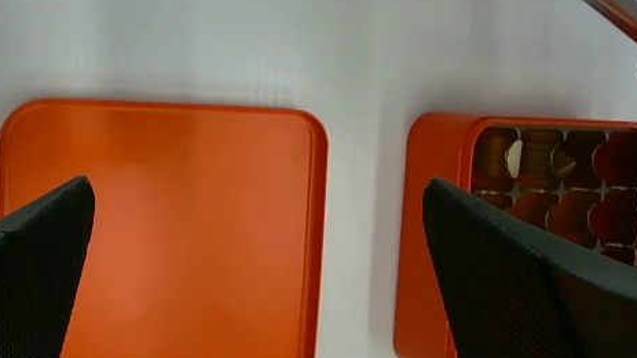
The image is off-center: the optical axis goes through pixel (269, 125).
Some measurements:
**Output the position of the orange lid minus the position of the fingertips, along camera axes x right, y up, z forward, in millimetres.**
(-42, -100, 170)

